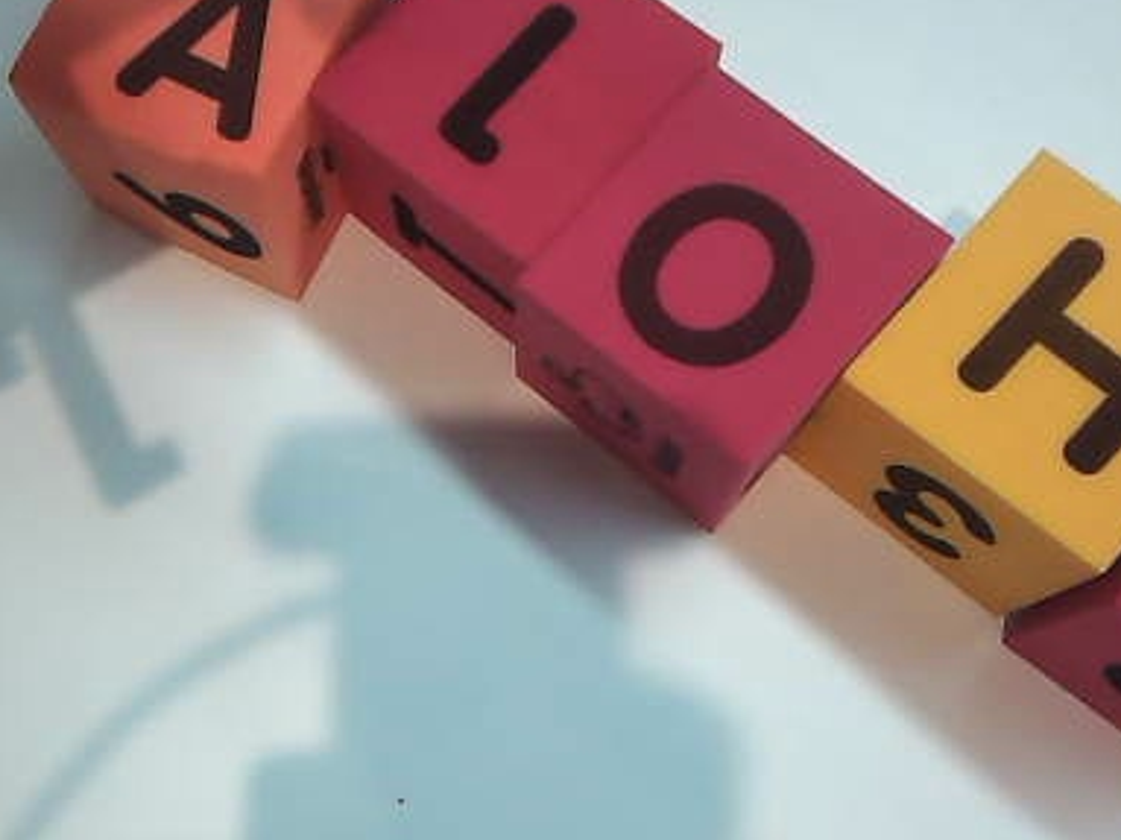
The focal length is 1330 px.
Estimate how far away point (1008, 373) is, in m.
0.21
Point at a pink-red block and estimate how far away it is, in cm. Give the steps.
Position in the image: (487, 103)
Endpoints: (384, 10), (601, 181)
Span in pixels = √((601 − 384)² + (181 − 10)²) = 276 px
True span ≈ 5.0 cm
Distance from the camera = focal length × true span ÷ span in pixels = 1330 × 5.0 ÷ 276 = 24.1 cm
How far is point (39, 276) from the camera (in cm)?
28.7
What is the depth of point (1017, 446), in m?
0.21
